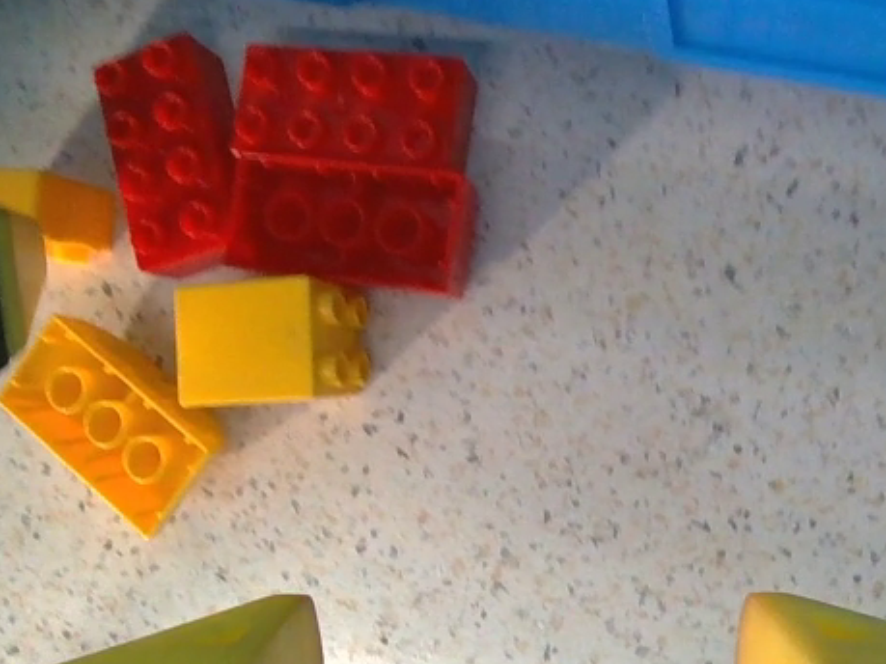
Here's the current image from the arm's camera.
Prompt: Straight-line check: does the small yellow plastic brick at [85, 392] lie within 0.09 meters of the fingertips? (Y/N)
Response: N

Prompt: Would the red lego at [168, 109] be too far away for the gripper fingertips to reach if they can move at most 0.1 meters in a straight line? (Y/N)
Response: Y

